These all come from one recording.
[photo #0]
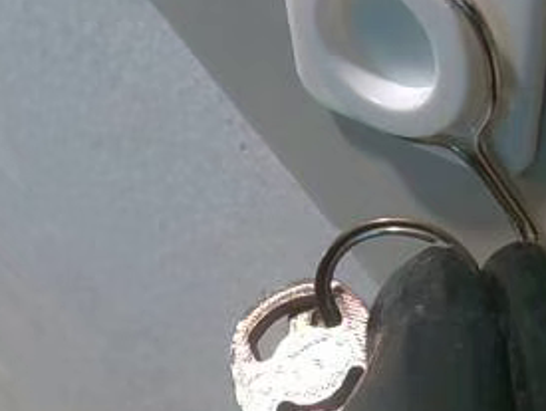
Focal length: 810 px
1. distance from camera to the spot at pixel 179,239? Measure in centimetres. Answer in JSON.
{"estimate_cm": 21.8}
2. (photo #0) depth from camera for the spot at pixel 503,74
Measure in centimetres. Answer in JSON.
{"estimate_cm": 10.0}
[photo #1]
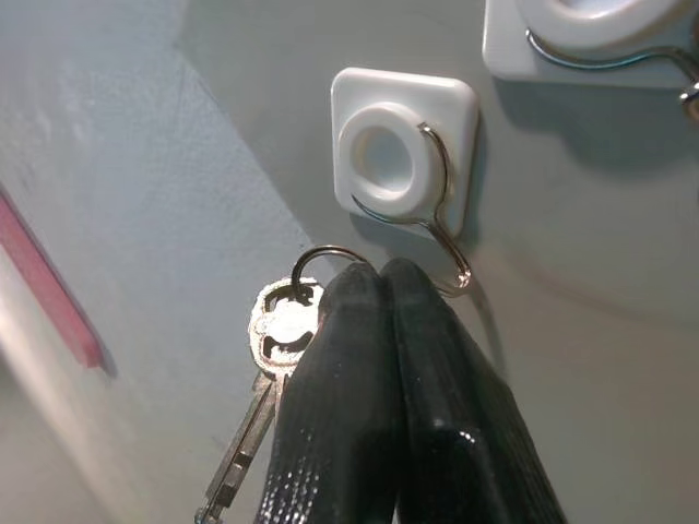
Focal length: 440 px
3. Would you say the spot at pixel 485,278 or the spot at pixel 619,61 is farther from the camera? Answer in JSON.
{"estimate": "spot at pixel 485,278"}
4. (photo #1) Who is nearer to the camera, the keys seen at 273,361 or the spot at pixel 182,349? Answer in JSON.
{"estimate": "keys seen at 273,361"}
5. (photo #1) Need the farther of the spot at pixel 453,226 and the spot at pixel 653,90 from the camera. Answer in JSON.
{"estimate": "spot at pixel 453,226"}
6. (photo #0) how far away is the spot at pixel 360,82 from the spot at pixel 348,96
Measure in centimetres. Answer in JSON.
{"estimate_cm": 0.4}
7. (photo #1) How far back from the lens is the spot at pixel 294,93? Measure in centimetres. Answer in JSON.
{"estimate_cm": 13.7}
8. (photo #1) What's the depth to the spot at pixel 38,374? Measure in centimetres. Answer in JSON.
{"estimate_cm": 80.3}
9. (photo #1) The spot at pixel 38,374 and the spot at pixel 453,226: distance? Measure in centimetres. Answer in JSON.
{"estimate_cm": 93.7}
